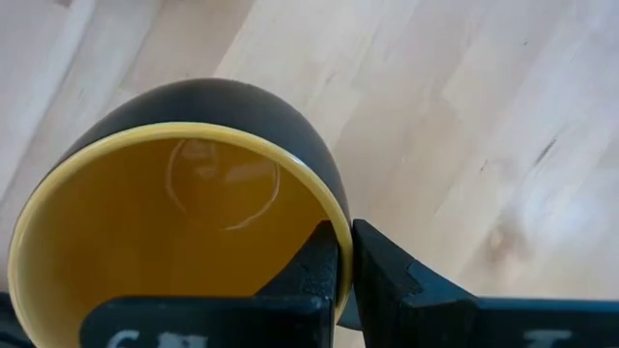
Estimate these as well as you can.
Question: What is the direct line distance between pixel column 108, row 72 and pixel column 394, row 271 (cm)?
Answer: About 21.8 centimetres apart.

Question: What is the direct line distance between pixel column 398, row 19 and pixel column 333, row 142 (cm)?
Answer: About 9.6 centimetres apart.

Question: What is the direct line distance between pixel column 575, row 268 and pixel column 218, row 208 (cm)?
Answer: About 29.0 centimetres apart.

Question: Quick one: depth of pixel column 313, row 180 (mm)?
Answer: Estimated at 81 millimetres.

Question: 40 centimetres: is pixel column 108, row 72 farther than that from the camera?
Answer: No

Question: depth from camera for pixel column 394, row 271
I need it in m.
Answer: About 0.069 metres from the camera.

